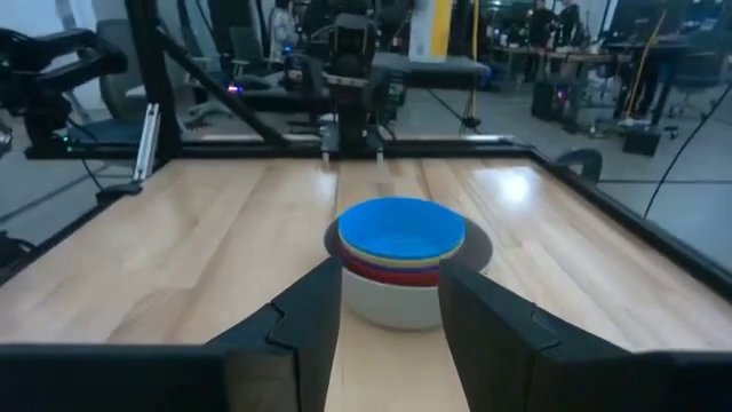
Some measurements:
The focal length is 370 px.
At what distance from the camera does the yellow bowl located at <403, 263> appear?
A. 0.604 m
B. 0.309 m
B. 0.309 m
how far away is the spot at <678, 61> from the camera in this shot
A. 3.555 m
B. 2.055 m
A. 3.555 m
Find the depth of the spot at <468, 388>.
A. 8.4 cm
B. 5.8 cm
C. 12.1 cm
A. 8.4 cm
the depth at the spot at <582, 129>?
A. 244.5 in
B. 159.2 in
B. 159.2 in
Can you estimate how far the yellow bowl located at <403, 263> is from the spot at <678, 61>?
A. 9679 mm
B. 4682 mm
B. 4682 mm
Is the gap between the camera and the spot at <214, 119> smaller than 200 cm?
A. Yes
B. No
B. No
